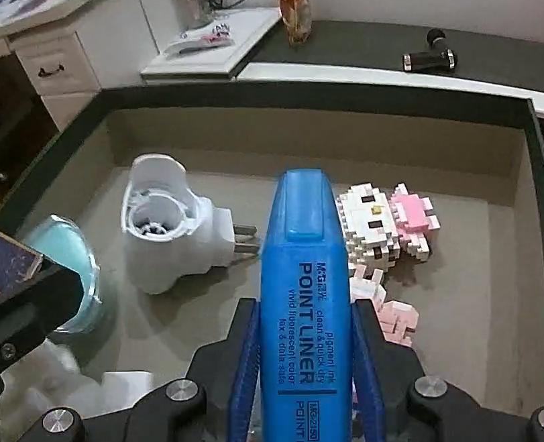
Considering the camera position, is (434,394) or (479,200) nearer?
(434,394)

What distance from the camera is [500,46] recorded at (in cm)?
88.9

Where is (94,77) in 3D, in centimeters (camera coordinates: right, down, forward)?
(-45.6, -35.8, 93.8)

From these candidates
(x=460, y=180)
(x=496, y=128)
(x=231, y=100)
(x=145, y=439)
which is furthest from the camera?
(x=231, y=100)

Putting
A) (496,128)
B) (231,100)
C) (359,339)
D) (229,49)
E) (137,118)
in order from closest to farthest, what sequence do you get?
(359,339), (496,128), (231,100), (137,118), (229,49)

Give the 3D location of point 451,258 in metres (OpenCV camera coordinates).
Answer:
(0.088, 0.019, 0.192)

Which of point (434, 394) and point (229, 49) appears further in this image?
point (229, 49)

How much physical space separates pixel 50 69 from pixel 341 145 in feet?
3.41

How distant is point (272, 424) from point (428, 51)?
943mm

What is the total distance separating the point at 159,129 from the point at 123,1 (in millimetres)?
912

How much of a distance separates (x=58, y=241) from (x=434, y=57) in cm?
87.4

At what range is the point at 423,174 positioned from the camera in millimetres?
225

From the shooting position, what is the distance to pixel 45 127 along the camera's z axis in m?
1.95

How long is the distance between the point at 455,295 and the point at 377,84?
0.12 metres

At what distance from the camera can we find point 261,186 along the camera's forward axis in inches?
9.83

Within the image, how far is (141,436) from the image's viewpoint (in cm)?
6.6

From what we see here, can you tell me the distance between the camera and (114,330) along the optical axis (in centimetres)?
20.2

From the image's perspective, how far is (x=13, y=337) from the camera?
9.5 centimetres

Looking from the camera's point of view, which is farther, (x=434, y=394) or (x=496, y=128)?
(x=496, y=128)

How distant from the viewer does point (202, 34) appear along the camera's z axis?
1.07 m

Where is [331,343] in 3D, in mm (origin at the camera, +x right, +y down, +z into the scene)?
(16, 33, 108)

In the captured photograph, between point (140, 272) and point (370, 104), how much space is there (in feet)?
0.49

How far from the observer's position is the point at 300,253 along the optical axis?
0.12m
